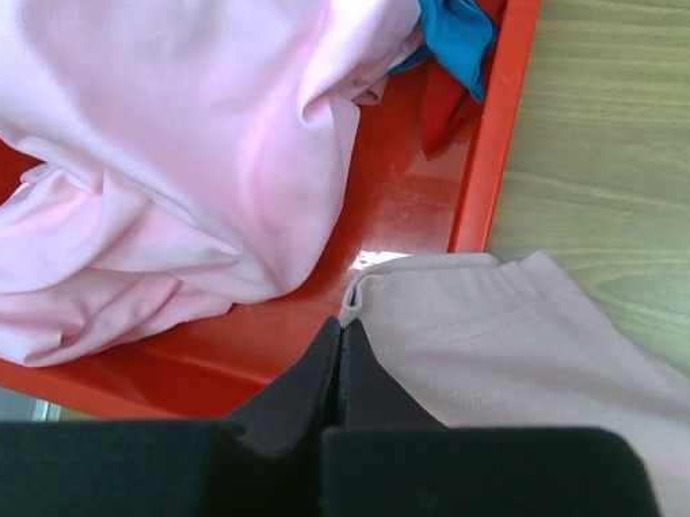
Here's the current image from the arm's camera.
(1) I'd like to know which is nearer the camera: the surface at (396, 95) or the surface at (170, 221).
Solution: The surface at (170, 221) is in front.
(2) Estimate the camera's range to the surface at (457, 324). [metres]
Solution: I'd say 0.254 m.
(3) What's the distance to the surface at (414, 211) from the camera position? [metres]
Solution: The camera is 0.300 m from the surface at (414, 211).
